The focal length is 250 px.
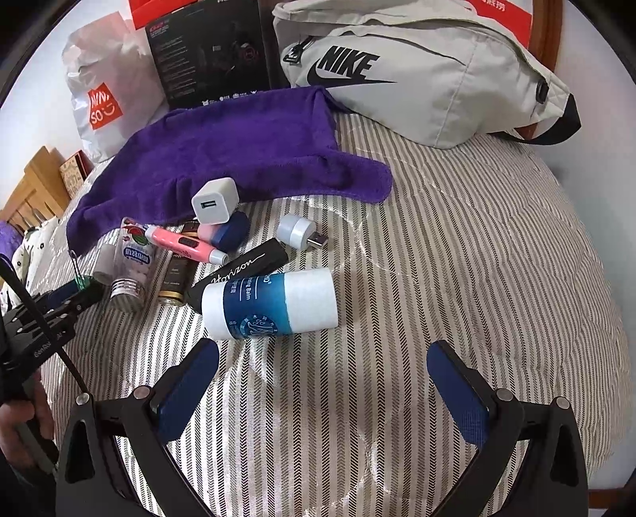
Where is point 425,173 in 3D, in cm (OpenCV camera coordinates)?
(10.6, -10.0, 22.4)

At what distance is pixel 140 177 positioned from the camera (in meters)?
0.25

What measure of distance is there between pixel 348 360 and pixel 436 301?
0.07 metres

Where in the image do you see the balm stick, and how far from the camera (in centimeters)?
(270, 304), 12.5 centimeters

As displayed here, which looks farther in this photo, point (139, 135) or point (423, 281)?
point (139, 135)

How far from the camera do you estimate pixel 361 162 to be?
0.18m

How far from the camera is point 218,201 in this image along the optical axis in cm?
15.8

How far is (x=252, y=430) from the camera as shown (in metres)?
0.12

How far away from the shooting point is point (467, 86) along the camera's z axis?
16.1 centimetres

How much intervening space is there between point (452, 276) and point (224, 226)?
17.3 centimetres

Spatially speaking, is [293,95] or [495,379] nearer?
[495,379]

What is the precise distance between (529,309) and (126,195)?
388 millimetres

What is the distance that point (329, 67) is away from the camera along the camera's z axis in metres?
0.24

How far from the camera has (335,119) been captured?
0.954 ft

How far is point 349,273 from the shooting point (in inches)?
6.63

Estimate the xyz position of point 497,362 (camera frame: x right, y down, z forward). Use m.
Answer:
(0.120, 0.063, 0.128)

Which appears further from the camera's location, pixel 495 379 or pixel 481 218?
pixel 481 218

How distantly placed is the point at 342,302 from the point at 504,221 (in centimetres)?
18.2
